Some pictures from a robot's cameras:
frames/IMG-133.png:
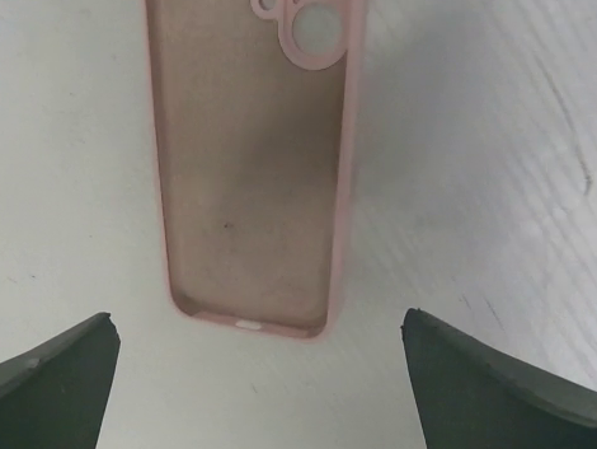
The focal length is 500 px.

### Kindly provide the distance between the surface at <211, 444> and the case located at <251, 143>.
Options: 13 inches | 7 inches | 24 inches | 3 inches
7 inches

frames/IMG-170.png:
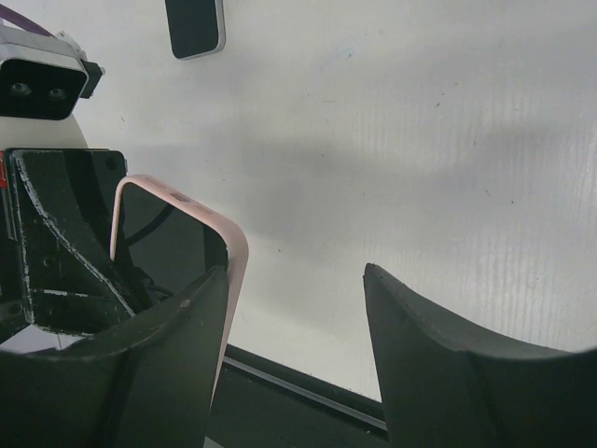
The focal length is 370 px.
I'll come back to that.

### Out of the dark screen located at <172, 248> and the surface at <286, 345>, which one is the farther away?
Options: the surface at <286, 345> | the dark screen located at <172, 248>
the surface at <286, 345>

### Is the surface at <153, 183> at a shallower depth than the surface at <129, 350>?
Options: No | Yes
No

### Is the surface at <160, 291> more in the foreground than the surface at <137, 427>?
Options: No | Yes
No

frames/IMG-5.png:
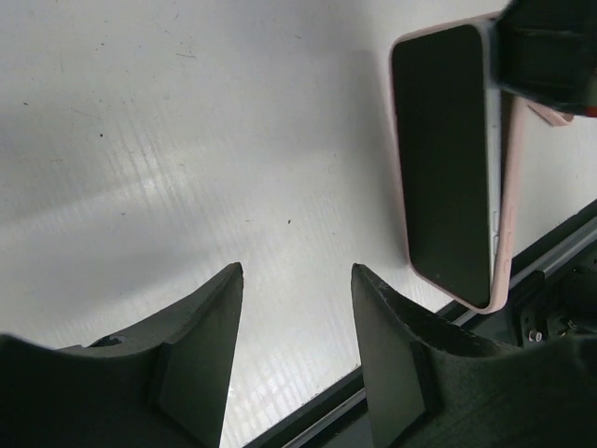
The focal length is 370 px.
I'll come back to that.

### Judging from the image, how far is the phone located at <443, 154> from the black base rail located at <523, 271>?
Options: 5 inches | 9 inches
9 inches

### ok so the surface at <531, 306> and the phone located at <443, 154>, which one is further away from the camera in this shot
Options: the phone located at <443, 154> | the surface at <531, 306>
the surface at <531, 306>

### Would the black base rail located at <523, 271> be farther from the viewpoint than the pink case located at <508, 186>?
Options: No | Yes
Yes

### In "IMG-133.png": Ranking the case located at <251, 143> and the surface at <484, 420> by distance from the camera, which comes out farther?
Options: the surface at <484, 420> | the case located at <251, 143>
the case located at <251, 143>

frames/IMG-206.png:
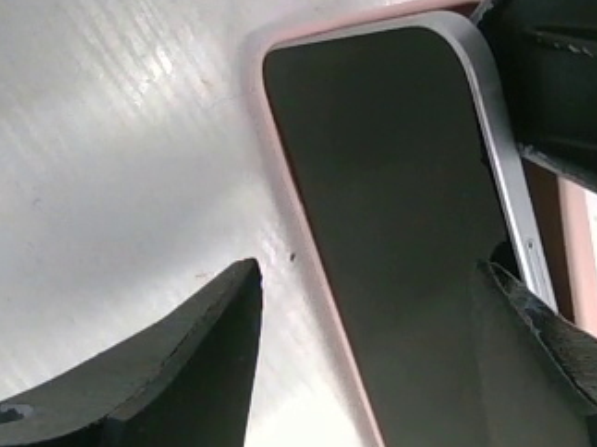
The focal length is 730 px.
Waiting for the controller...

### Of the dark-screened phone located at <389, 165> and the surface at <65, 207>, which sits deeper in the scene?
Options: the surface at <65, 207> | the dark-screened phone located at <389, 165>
the surface at <65, 207>

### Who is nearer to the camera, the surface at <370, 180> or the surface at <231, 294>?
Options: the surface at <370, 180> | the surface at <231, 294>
the surface at <231, 294>

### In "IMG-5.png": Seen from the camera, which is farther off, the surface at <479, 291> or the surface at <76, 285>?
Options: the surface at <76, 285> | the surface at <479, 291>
the surface at <479, 291>

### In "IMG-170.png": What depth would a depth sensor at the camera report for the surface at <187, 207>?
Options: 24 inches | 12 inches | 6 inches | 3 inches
6 inches

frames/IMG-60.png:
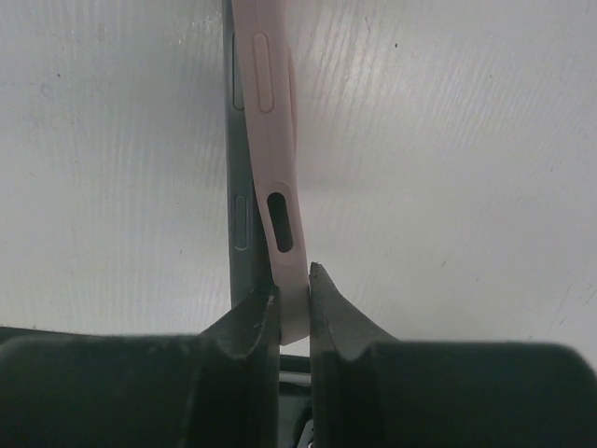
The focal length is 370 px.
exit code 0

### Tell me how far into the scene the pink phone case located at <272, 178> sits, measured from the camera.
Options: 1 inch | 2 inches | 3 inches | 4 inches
4 inches

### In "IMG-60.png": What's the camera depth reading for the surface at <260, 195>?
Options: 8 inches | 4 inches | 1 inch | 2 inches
4 inches

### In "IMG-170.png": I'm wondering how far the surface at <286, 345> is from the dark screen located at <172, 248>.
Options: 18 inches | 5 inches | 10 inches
10 inches

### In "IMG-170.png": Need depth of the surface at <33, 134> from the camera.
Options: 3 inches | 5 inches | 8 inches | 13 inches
8 inches

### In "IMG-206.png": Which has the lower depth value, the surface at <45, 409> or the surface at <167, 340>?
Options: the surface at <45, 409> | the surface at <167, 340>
the surface at <45, 409>

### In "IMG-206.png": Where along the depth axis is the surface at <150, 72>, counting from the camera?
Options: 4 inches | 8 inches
8 inches

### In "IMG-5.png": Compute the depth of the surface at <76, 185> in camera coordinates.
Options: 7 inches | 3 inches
7 inches

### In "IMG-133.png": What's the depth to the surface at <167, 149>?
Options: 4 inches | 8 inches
8 inches

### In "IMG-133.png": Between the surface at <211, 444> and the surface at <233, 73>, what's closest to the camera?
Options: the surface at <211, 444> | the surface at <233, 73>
the surface at <233, 73>

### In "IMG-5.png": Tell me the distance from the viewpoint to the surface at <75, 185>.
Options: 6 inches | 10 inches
6 inches

